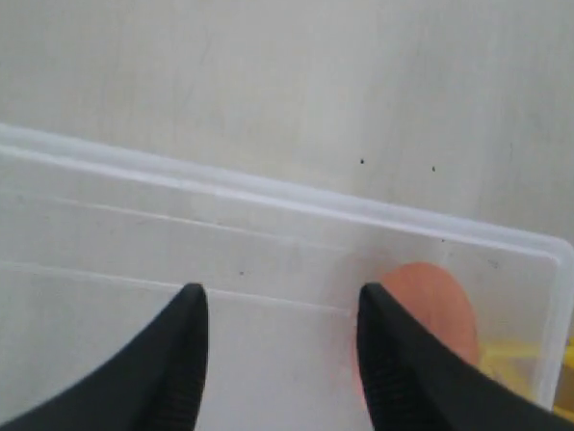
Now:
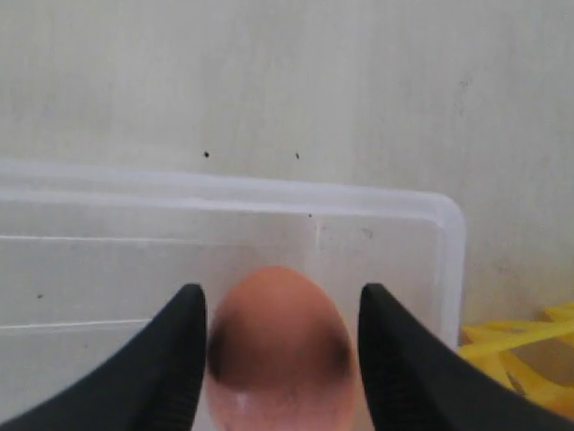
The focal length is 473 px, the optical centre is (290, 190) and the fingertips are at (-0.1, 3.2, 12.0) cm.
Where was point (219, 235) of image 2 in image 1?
[364, 246]
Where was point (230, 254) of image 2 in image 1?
[373, 262]
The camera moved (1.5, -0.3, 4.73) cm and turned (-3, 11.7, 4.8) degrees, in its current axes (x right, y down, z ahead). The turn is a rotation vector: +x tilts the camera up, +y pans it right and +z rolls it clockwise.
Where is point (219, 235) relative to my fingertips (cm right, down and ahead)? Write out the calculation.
Match in image 1: (364, 246)
Lens distortion: small
Without the rotation = (364, 246) rotated by (3, -11.7, -4.8) degrees = (270, 218)
Shift in x = 270 - 219 = 51 px
Pixels from centre = 270 - 290 = -20 px
Depth = (focal length · move right - pixels from centre · move ahead) / shift = (473 · 1.5 - (-20) · 4.73) / 51 = (709.5 - (-94.6)) / 51 = 804.1 / 51 = 15.8 cm
Right of the camera = (x - centre x) · depth / focal length = (219 - 290) · 15.8 / 473 = -2.4 cm
Down from the camera = (y - centre y) · depth / focal length = (235 - 190) · 15.8 / 473 = 1.5 cm
Offset = (right, down, depth) - fingertips = (-2.4, 1.5, 15.8) - (-0.1, 3.2, 12.0) = (-2.3, -1.7, 3.8) cm
If I closed now, would that point be between the fingertips? no
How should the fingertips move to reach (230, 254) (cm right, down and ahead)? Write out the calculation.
Match in image 1: (373, 262)
Lens distortion: small
Without the rotation = (373, 262) rotated by (3, -11.7, -4.8) degrees = (280, 233)
Shift in x = 280 - 230 = 50 px
Pixels from centre = 280 - 290 = -10 px
Depth = (focal length · move right - pixels from centre · move ahead) / shift = (473 · 1.5 - (-10) · 4.73) / 50 = (709.5 - (-47.3)) / 50 = 756.8 / 50 = 15.1 cm
Right of the camera = (x - centre x) · depth / focal length = (230 - 290) · 15.1 / 473 = -1.9 cm
Down from the camera = (y - centre y) · depth / focal length = (254 - 190) · 15.1 / 473 = 2.0 cm
Offset = (right, down, depth) - fingertips = (-1.9, 2.0, 15.1) - (-0.1, 3.2, 12.0) = (-1.8, -1.2, 3.1) cm
If I closed now, would that point be between the fingertips? no
